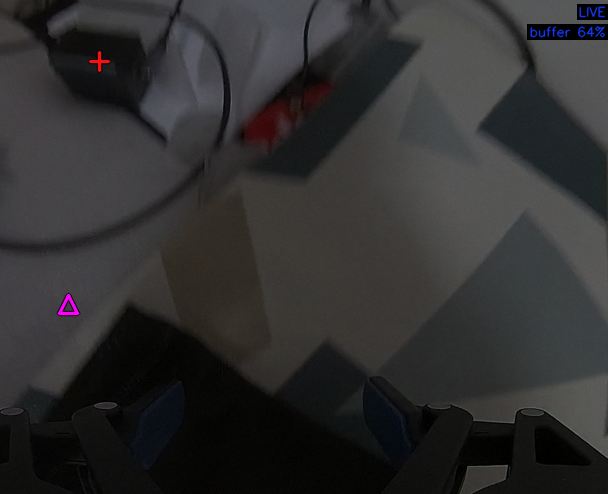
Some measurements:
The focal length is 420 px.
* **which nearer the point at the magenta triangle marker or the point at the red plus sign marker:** The point at the magenta triangle marker
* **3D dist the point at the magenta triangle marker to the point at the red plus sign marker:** 14.8 cm
